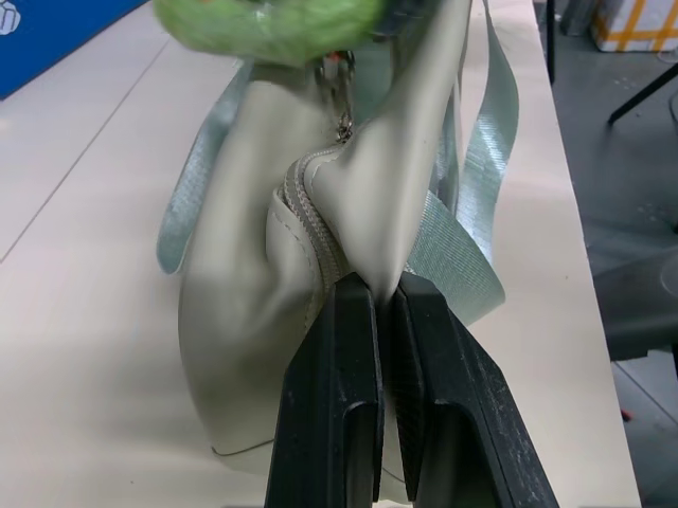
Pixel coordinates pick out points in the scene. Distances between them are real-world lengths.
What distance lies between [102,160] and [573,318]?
0.351 meters

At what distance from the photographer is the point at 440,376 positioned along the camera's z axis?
0.207 ft

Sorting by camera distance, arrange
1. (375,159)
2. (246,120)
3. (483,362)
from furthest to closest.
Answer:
(246,120) → (375,159) → (483,362)

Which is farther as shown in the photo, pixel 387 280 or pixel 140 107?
pixel 140 107

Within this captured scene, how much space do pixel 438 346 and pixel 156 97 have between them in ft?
1.281

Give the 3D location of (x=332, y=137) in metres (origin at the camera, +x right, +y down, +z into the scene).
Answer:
(-0.002, -0.037, 0.128)

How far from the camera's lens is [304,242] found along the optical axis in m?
0.098

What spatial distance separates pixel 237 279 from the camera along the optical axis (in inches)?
4.05

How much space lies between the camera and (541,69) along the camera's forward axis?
38.1 cm

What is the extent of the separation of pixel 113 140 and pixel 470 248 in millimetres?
329

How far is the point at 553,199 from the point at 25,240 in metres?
0.362

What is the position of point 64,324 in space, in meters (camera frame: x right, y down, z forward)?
(-0.161, 0.040, 0.241)

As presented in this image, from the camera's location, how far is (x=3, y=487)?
191 millimetres

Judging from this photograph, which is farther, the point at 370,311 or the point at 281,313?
the point at 281,313

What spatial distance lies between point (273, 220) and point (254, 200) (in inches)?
0.58

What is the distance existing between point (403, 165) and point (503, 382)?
0.161ft

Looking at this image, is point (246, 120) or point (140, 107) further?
point (140, 107)

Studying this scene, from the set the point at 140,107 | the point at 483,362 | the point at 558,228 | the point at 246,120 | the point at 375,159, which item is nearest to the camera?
the point at 483,362

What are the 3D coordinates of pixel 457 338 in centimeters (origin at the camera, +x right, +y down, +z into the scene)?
(1.9, 1.3, 6.9)

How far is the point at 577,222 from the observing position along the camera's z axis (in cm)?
27.1

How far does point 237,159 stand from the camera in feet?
0.383

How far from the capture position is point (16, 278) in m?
0.262

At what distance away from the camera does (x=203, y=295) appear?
0.102 meters
